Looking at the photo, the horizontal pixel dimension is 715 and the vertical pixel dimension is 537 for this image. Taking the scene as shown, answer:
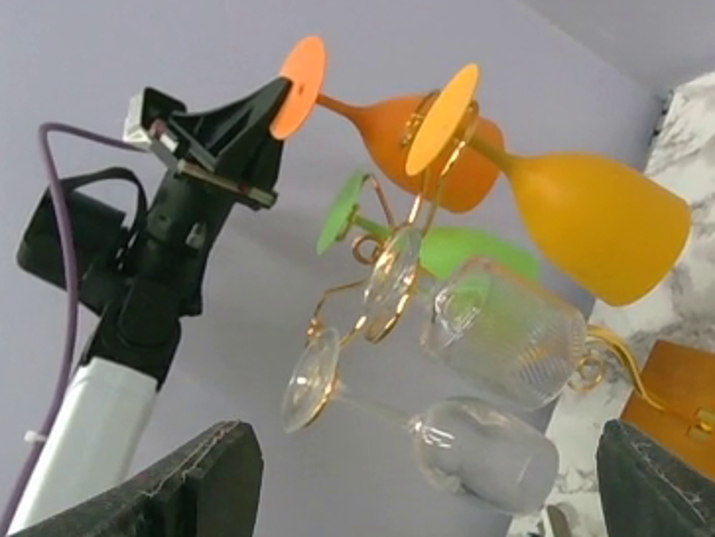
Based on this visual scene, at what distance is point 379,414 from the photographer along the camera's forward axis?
502 mm

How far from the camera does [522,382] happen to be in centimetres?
41.4

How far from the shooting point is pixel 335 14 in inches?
33.56

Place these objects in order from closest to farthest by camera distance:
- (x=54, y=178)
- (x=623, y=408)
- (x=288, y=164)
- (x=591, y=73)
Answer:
1. (x=54, y=178)
2. (x=623, y=408)
3. (x=288, y=164)
4. (x=591, y=73)

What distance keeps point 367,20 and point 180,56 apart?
20.2 centimetres

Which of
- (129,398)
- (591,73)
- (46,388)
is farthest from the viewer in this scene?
(591,73)

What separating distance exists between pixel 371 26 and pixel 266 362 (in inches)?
14.91

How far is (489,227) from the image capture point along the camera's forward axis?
884 mm

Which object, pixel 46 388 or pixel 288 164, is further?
pixel 288 164

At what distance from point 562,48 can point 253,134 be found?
50.8 cm

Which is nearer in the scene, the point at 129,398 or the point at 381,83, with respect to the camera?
the point at 129,398

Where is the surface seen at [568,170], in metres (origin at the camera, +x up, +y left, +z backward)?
(0.059, -0.127, -0.461)

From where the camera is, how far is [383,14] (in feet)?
2.852

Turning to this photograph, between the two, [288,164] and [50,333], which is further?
[288,164]

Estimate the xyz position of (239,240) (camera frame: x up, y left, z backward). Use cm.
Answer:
(2.6, 11.6, -80.4)

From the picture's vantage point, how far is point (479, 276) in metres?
0.418

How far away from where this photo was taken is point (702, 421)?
0.595 meters

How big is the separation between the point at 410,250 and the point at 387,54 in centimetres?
50.2

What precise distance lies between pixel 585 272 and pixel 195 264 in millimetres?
310

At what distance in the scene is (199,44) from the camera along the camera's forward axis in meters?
0.808

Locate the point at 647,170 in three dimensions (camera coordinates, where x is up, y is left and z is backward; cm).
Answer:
(11.7, -34.2, -89.2)

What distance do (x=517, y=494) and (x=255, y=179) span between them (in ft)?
0.990

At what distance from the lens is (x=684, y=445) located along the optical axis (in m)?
0.602
